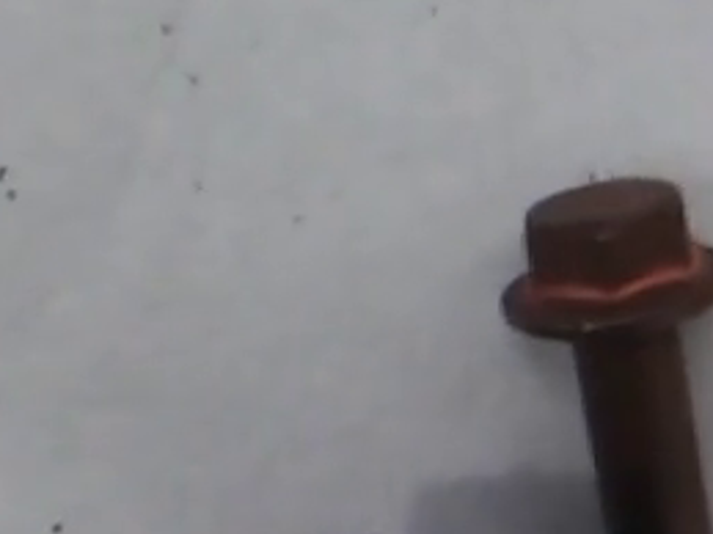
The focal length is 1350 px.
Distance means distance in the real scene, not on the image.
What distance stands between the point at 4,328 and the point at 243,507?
3.0 cm

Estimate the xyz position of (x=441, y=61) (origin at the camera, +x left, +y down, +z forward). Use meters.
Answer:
(-0.008, -0.019, 0.123)

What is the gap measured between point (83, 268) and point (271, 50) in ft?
0.094

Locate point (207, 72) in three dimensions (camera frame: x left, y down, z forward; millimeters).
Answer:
(14, -18, 127)

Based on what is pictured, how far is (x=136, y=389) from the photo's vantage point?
137mm

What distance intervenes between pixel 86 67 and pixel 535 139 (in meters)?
0.043

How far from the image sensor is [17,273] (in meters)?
0.136

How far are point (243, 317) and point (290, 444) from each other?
0.014 m

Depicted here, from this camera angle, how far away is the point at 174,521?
140 mm

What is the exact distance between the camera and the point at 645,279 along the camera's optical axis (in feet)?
0.369

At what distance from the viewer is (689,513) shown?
0.402 feet

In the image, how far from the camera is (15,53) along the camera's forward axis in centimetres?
13.0

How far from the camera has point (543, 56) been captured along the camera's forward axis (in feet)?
0.398

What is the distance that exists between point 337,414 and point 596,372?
0.028m

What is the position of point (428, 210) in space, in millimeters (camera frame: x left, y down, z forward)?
(-7, -5, 127)

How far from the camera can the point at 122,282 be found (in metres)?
0.134

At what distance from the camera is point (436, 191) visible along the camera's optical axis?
4.98 inches
